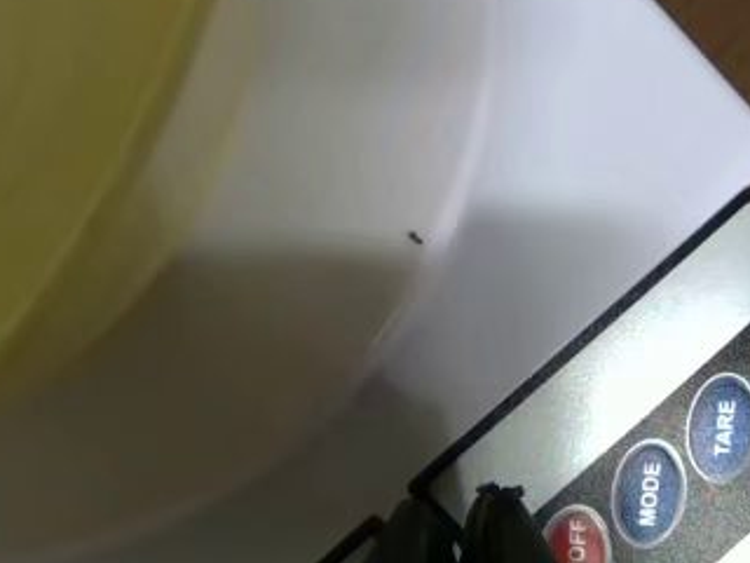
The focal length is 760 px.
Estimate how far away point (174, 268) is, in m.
0.092
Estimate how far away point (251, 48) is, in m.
0.091
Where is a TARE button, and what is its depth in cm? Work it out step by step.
Location: (725, 416)
Endpoints: (724, 374), (724, 482)
Size in pixels = 482 - 374 = 108 px
True size: about 1.6 cm
Depth = focal length * true size / size in pixels = 760 * 1.6 / 108 = 11.3 cm
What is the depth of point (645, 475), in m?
0.108
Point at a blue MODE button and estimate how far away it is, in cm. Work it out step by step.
Location: (652, 472)
Endpoints: (649, 439), (649, 545)
Size in pixels = 545 - 439 = 106 px
True size: about 1.5 cm
Depth = focal length * true size / size in pixels = 760 * 1.5 / 106 = 10.8 cm
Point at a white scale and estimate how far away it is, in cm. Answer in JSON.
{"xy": [631, 153], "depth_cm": 10.8}
